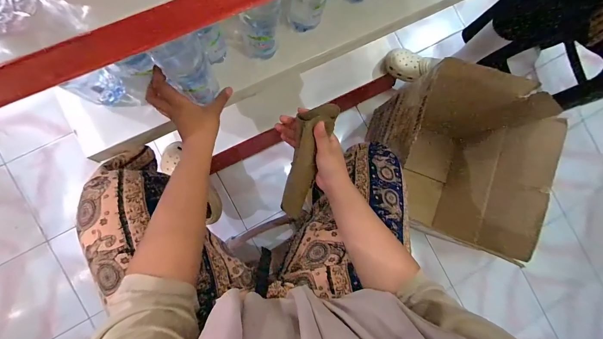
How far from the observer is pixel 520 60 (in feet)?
4.215

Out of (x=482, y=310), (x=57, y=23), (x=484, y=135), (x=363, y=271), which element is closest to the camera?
(x=57, y=23)

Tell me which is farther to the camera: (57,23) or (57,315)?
(57,315)

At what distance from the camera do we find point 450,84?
0.920m

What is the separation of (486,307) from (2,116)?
1.924 m

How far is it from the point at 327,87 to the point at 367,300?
0.833 metres

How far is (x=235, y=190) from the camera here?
101.4cm

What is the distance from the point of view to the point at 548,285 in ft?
3.743

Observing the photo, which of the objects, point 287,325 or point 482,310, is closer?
point 287,325

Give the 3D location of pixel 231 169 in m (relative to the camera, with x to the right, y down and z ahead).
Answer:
(-0.255, 0.001, 1.006)

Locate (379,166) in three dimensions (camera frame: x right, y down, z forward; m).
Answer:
(0.150, -0.005, 0.532)

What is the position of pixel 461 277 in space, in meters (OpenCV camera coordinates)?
(0.698, 0.471, 1.206)

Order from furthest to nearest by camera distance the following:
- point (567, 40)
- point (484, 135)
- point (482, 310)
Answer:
point (482, 310), point (567, 40), point (484, 135)

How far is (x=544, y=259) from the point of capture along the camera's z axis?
1.245 m

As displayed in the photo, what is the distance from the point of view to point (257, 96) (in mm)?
922

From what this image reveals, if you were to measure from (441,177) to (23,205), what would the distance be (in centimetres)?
147.9

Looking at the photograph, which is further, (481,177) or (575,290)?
(575,290)

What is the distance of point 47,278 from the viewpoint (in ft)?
3.018

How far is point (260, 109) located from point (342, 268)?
2.079 feet

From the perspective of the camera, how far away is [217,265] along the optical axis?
1.528 ft

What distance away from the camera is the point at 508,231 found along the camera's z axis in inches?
30.18

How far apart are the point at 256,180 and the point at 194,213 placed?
25.04 inches

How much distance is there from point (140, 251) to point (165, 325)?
10.4cm
